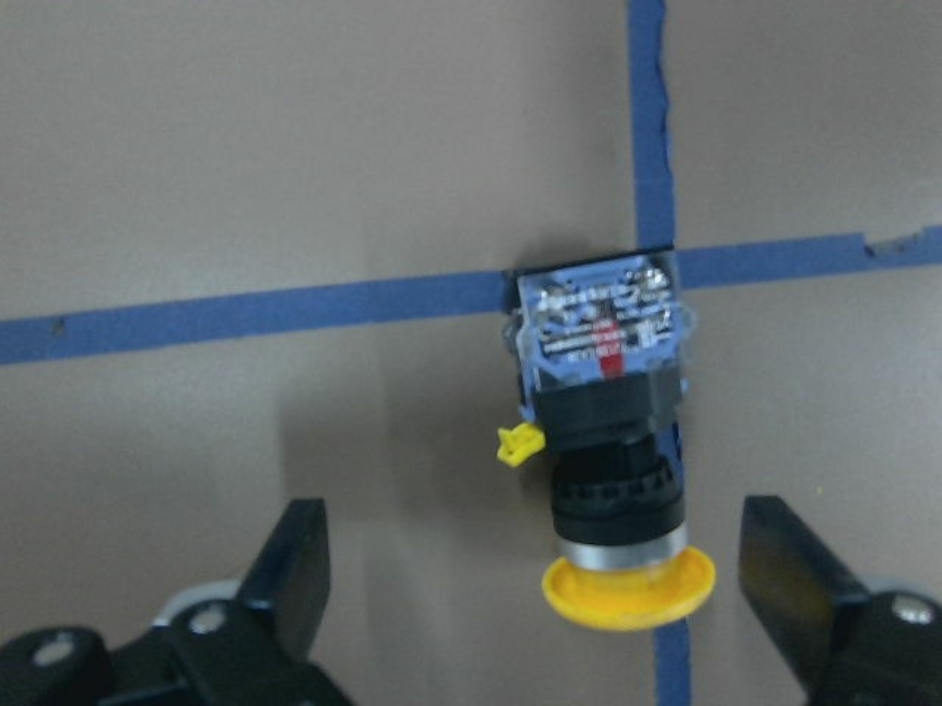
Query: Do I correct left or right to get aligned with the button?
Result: right
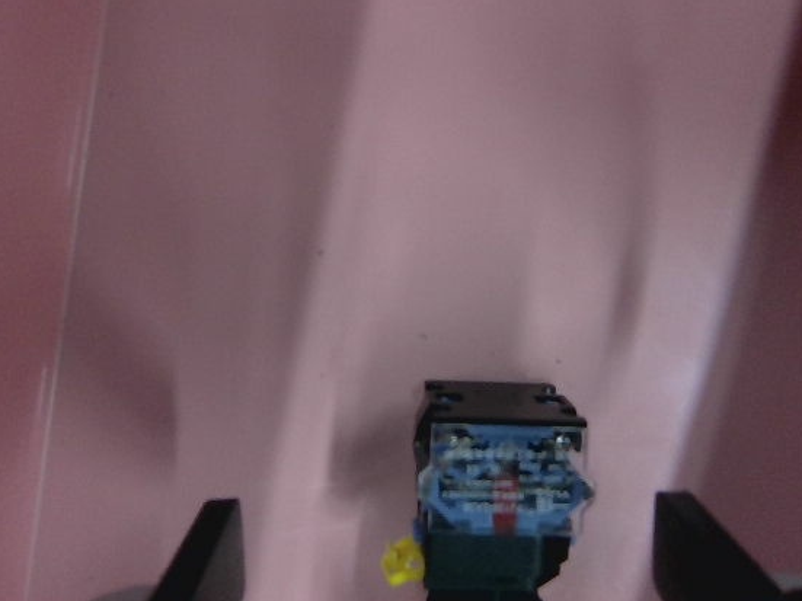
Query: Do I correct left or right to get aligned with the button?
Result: right
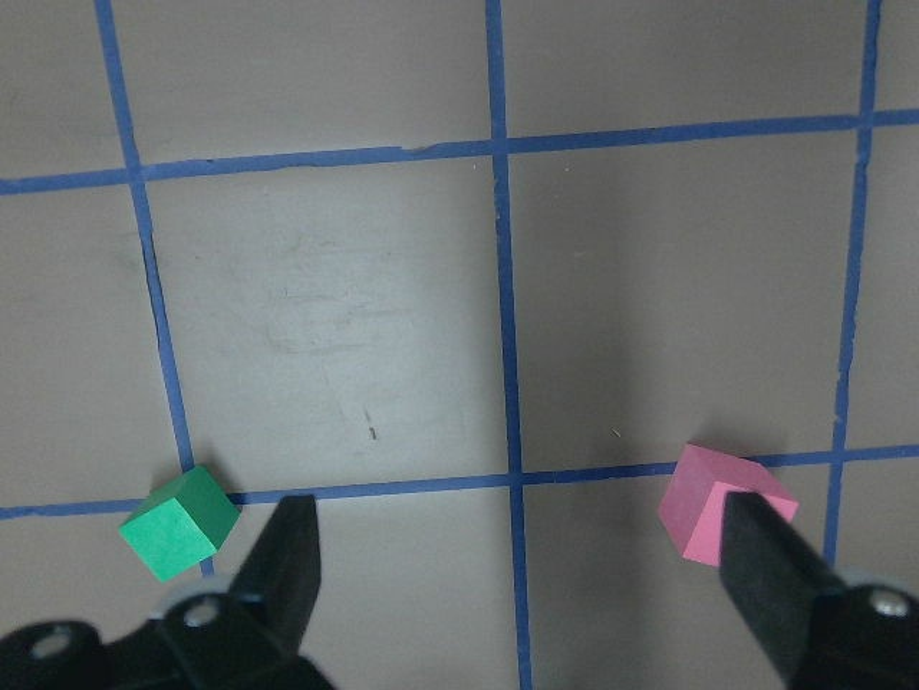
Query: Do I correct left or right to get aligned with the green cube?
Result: left
